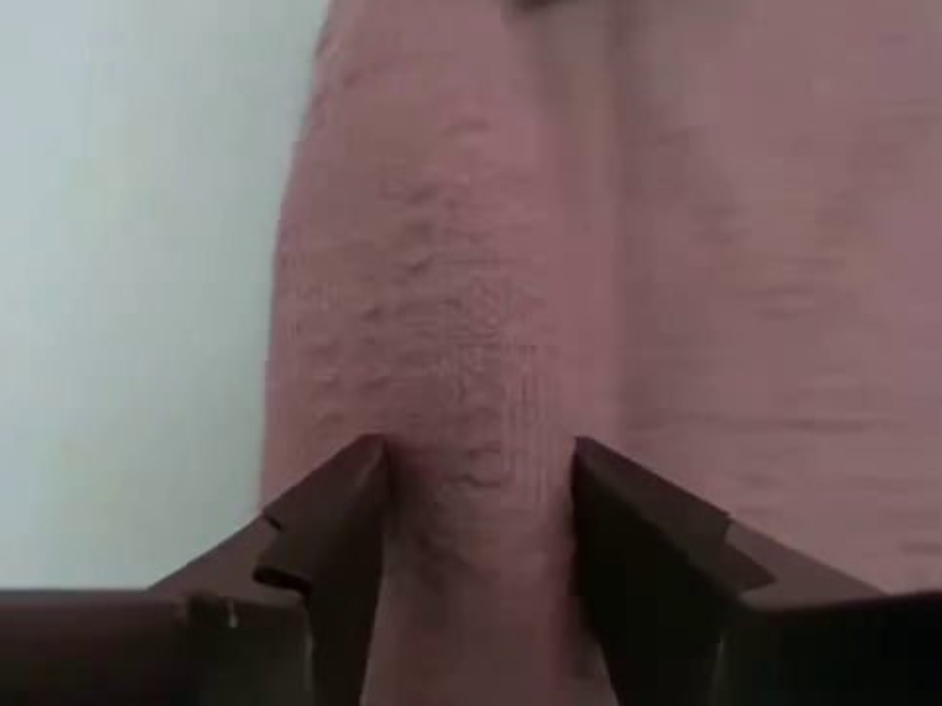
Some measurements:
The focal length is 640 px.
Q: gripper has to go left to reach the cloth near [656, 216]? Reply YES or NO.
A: NO
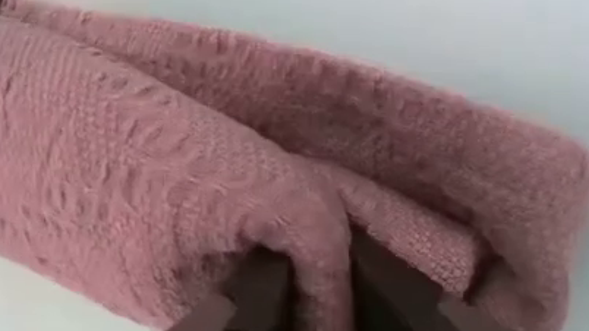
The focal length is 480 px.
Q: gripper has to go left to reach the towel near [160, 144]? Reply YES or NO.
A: YES
